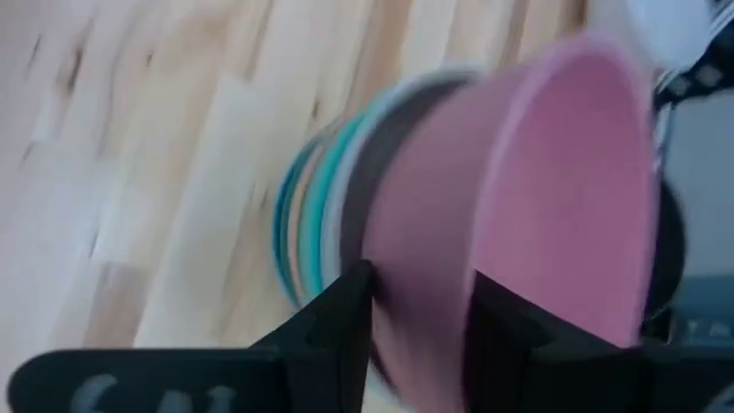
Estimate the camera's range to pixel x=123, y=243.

Pixel x=123, y=243 appears at a camera distance of 240 millimetres.

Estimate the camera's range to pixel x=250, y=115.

Pixel x=250, y=115 appears at a camera distance of 277 millimetres.

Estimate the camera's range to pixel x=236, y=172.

Pixel x=236, y=172 appears at a camera distance of 272 millimetres.

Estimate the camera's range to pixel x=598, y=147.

Pixel x=598, y=147 appears at a camera distance of 155 millimetres.

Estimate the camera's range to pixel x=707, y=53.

Pixel x=707, y=53 appears at a camera distance of 565 millimetres.

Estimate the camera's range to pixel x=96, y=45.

Pixel x=96, y=45 appears at a camera distance of 239 millimetres.

